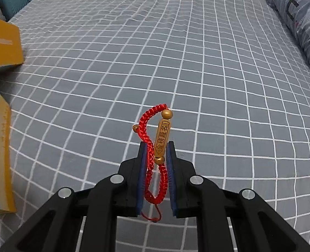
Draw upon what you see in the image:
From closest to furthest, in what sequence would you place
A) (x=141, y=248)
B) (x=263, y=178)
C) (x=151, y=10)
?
(x=141, y=248) < (x=263, y=178) < (x=151, y=10)

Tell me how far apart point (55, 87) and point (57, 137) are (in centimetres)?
12.6

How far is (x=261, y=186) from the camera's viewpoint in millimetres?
215

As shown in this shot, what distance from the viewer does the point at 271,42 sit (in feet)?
1.452

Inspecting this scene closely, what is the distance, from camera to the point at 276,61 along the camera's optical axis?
386 mm

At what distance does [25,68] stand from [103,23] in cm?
28.8

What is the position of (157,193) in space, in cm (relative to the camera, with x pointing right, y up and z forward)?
(0.3, -9.2, 21.8)

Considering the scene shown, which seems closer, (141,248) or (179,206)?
(179,206)

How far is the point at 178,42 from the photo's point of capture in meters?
0.406

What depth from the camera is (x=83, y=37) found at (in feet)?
1.374

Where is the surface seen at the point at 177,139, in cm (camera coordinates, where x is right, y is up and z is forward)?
(3.5, -2.1, 25.9)

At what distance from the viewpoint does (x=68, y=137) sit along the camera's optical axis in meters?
0.254

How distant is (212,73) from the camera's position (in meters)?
0.342

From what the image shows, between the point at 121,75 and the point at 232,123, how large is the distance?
0.235 metres

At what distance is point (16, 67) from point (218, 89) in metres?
0.545

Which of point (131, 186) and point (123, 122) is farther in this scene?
point (123, 122)

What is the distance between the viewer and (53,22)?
0.489m
